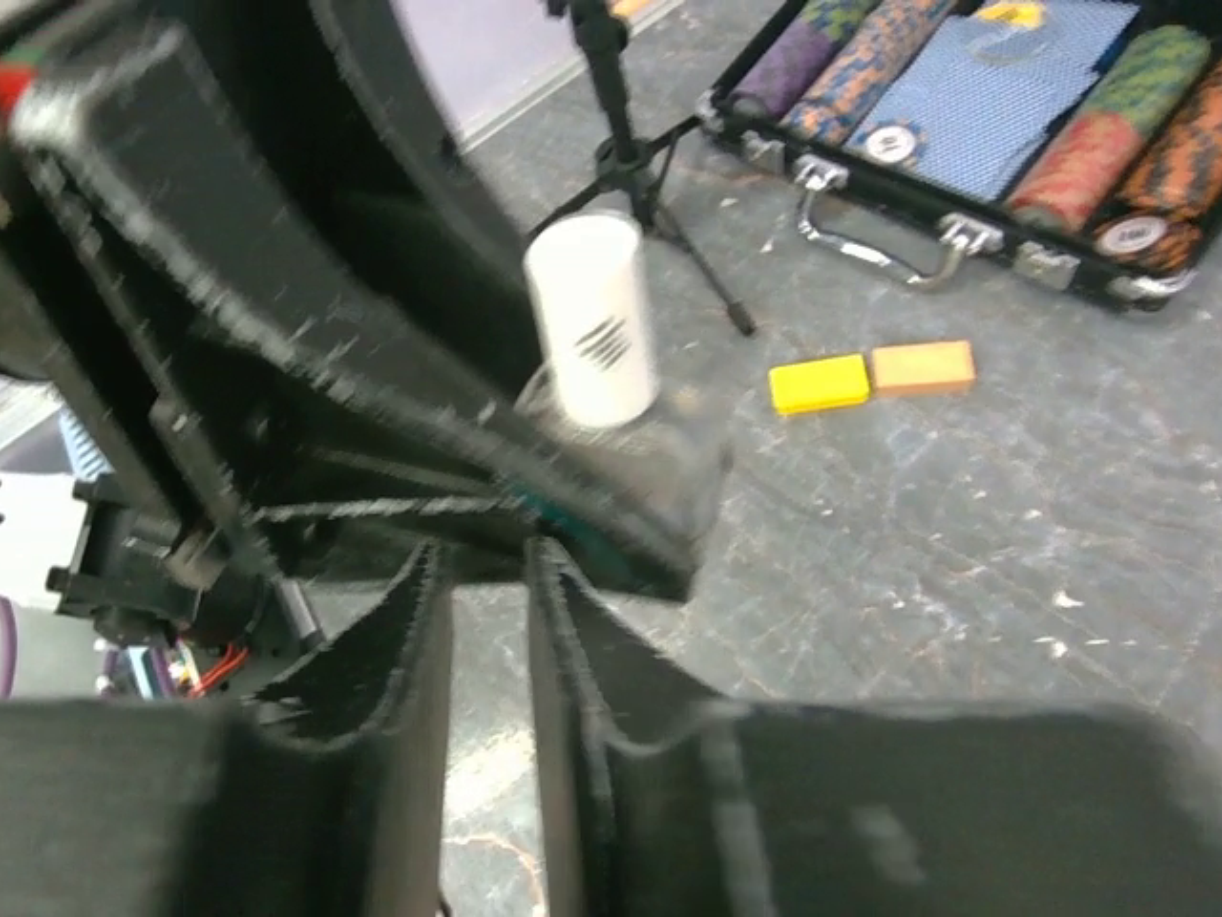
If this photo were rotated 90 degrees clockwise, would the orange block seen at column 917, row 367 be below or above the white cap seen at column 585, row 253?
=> below
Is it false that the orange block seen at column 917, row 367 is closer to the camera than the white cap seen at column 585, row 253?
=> yes
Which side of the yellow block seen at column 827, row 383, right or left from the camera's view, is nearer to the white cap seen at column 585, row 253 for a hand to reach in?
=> left
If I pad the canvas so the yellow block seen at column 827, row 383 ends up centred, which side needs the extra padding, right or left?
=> right
